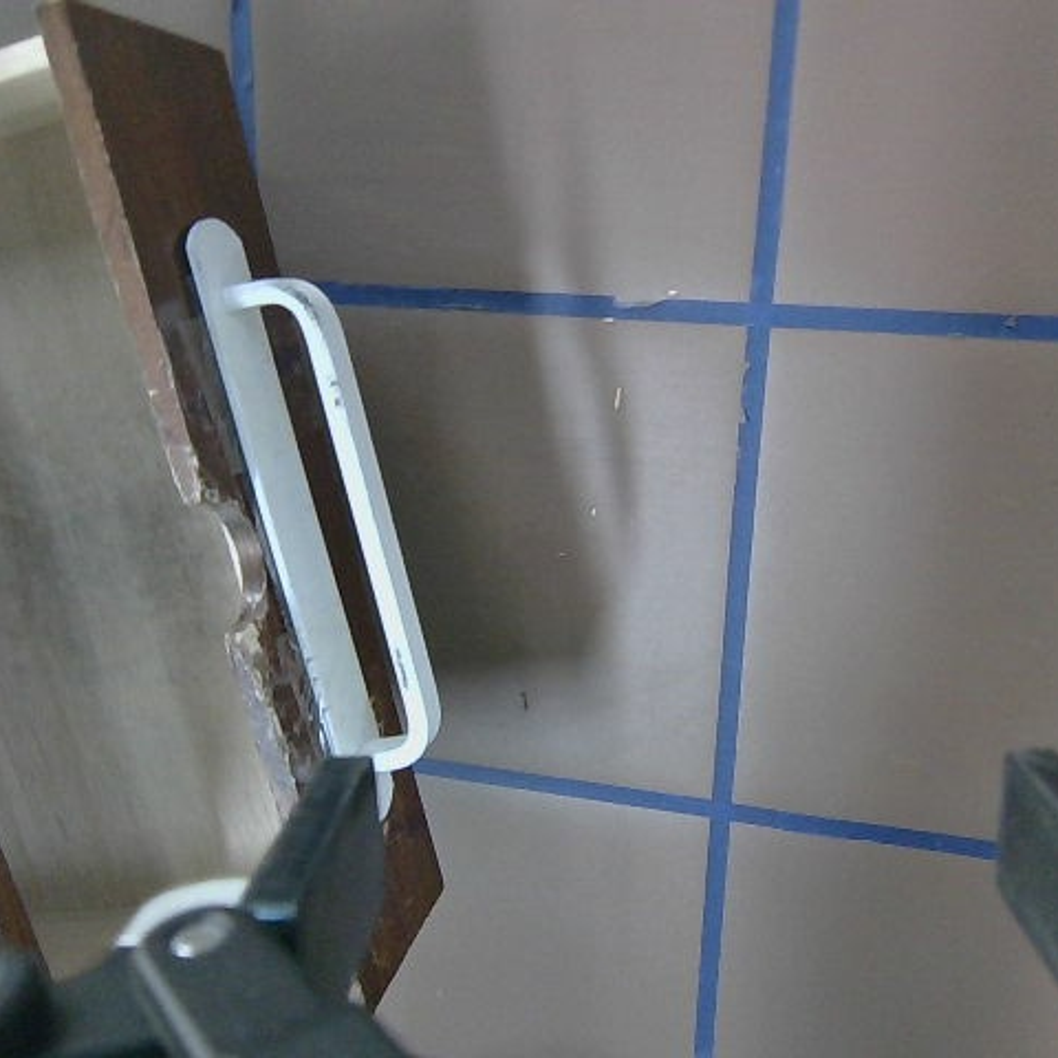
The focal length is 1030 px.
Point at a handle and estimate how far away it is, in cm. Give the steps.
Location: (230, 296)
Endpoints: (262, 281), (397, 767)
Apparent size = √((397 − 262)² + (767 − 281)²) = 504 px
Actual size ≈ 16.5 cm
Distance from the camera = focal length × actual size ÷ apparent size = 1030 × 16.5 ÷ 504 = 33.7 cm
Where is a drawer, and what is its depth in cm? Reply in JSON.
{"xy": [102, 706], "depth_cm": 41.4}
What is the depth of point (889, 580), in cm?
44.9
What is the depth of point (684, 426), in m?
0.45
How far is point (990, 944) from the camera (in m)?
0.49
